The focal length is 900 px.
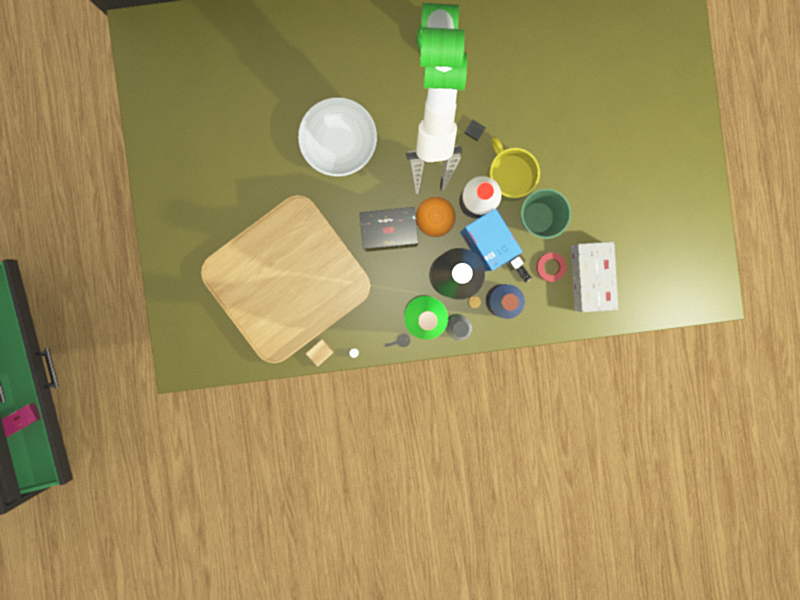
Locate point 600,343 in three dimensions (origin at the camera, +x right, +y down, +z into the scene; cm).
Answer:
(57.3, 12.4, 257.3)

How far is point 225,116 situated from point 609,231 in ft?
2.56

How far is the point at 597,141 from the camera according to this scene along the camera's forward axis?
5.742 ft

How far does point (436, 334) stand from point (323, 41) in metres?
0.63

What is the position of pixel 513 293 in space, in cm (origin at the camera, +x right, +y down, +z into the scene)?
(20.7, -1.2, 163.8)

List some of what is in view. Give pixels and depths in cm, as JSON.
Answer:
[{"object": "block", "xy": [319, 352], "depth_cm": 173.5}]

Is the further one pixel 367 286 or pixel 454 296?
pixel 367 286

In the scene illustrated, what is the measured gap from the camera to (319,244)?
1.75m

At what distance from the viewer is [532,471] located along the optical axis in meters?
2.58

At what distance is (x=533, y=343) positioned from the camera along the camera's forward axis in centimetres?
175.8

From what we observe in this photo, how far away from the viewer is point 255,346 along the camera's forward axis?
5.751 feet

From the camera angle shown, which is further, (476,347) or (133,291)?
(133,291)

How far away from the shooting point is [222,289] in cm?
175.4

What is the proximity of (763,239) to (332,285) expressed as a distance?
1.43m

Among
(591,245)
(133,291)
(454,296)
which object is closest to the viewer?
(454,296)

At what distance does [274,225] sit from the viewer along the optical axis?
175.1 cm

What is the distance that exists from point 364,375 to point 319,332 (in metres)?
0.86

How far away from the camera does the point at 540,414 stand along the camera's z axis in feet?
8.46
